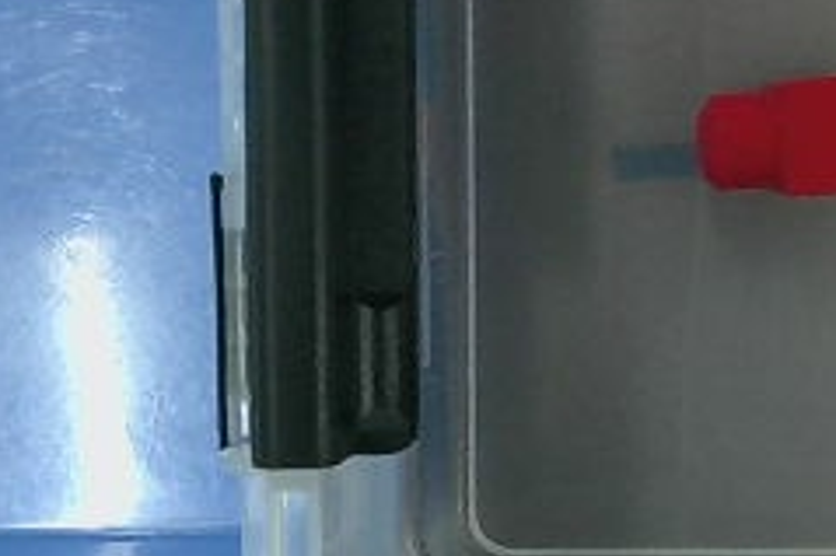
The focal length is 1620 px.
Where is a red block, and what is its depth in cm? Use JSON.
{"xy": [834, 134], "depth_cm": 43.0}
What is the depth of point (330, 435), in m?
0.30
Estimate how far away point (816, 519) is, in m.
0.48
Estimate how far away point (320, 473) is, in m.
0.31
